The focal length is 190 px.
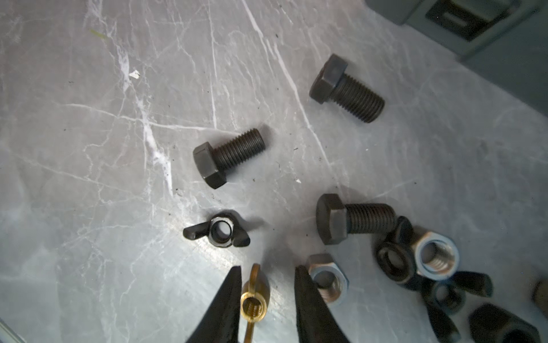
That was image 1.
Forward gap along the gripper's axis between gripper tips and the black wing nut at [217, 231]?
~35 millimeters
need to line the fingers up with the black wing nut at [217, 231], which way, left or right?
left
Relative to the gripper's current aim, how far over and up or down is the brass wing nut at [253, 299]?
7 millimeters left and 21 millimeters down
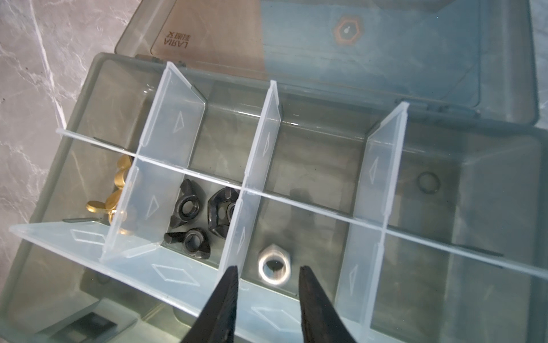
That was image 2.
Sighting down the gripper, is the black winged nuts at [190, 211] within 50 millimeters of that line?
no
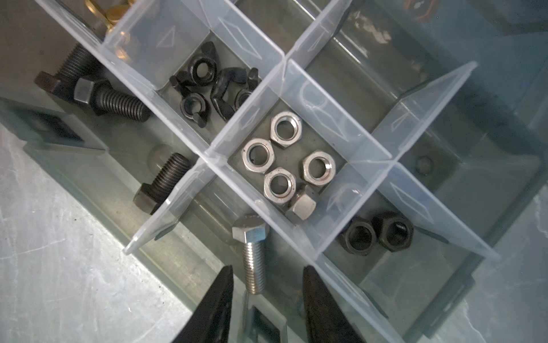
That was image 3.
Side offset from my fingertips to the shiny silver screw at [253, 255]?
9 millimeters left
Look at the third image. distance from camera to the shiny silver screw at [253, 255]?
~132 millimeters
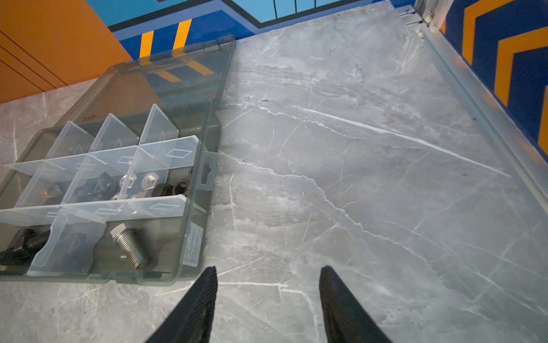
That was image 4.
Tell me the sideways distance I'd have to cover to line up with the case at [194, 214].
70 millimeters left
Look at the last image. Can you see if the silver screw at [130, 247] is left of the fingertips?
yes
